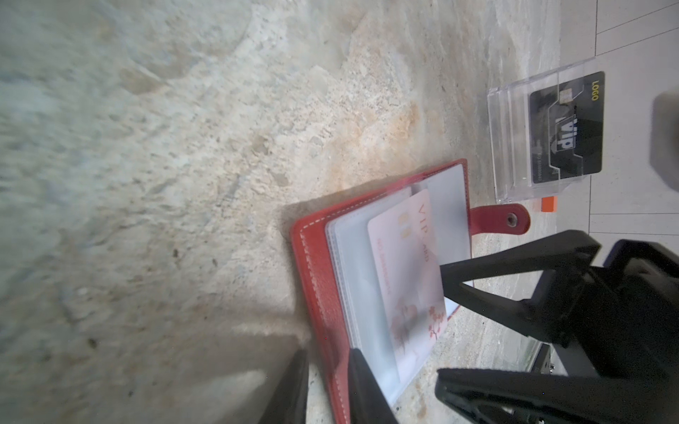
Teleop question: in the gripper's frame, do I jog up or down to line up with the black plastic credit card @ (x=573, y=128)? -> Up
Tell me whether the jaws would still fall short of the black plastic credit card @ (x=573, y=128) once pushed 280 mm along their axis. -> No
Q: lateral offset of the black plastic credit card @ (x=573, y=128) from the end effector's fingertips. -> Right by 238 mm
